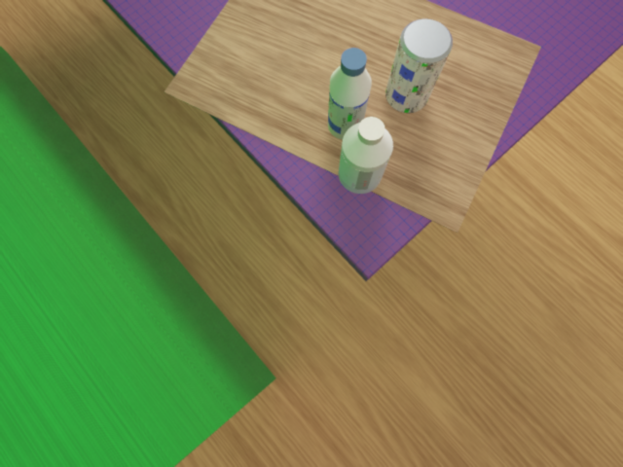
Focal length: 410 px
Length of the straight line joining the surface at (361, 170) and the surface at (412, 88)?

approximately 0.148 meters

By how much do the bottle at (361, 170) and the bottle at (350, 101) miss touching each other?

approximately 0.025 meters

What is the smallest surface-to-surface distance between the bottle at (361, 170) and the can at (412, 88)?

approximately 0.085 meters

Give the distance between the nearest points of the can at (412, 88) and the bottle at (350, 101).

approximately 0.047 meters

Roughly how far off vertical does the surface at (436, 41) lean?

approximately 90°

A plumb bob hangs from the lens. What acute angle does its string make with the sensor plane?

approximately 75°

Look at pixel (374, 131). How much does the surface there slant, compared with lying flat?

approximately 0°

